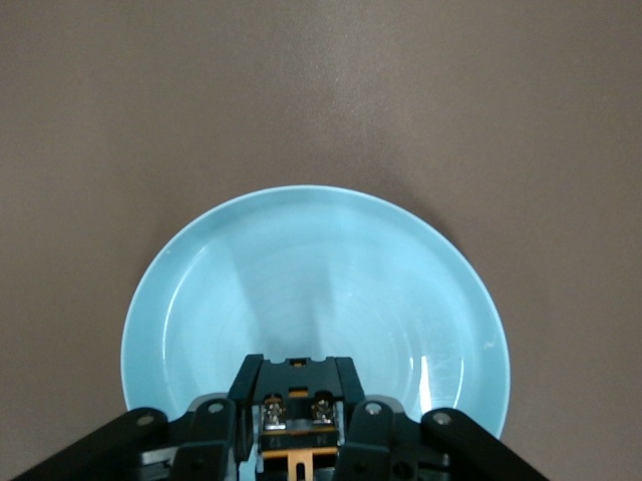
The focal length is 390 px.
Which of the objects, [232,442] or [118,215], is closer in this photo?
[232,442]

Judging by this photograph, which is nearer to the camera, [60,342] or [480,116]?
[480,116]

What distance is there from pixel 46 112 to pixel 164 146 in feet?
0.21

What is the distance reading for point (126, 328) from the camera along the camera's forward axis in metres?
0.19

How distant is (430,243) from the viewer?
0.18m

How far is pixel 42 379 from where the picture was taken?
0.710 ft

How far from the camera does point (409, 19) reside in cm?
17.6

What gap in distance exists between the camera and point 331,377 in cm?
14.0

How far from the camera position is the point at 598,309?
7.41 inches

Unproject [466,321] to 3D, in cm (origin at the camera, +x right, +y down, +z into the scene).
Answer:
(6.8, 3.6, 18.5)

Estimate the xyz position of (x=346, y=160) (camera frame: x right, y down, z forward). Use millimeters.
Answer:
(11, -40, 187)

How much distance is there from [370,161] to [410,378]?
109 mm

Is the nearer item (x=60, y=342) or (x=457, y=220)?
(x=457, y=220)

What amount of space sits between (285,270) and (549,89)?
0.15 m

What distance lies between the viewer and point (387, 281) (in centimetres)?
18.9

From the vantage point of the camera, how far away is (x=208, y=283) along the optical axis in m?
0.20

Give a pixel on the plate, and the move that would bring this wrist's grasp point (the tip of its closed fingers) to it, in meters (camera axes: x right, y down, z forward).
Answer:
(301, 272), offset (-0.001, -0.049, 0.029)

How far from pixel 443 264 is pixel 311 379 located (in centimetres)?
8.3
